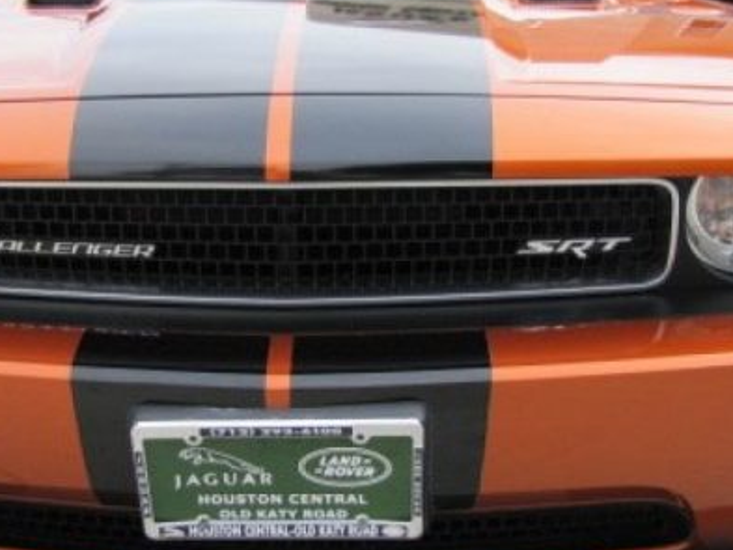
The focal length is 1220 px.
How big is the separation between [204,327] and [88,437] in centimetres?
20

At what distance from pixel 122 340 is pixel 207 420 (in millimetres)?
171

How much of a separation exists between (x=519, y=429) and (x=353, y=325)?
0.79 feet

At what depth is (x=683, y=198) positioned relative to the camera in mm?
1578

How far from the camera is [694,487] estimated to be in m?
1.58

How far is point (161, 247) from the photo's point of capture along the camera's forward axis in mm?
1566

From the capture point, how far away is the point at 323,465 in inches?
58.9

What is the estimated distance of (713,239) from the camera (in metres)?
1.64

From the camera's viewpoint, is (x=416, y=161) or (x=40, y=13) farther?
(x=40, y=13)

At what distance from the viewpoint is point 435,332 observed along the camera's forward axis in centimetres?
155

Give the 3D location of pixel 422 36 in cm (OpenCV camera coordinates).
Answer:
(8, -34, 177)

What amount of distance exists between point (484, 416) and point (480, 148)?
325 mm

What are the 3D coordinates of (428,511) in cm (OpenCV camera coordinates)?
(8, 30, 154)

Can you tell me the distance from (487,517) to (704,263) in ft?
1.43

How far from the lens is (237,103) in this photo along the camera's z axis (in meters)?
1.54

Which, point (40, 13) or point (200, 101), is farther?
point (40, 13)

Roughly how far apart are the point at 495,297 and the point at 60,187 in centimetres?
57

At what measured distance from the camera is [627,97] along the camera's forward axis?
63.2 inches

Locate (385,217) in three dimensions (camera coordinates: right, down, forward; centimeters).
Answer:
(2, -7, 154)

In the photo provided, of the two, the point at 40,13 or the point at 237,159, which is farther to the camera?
the point at 40,13

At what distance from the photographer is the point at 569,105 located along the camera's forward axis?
1570 mm
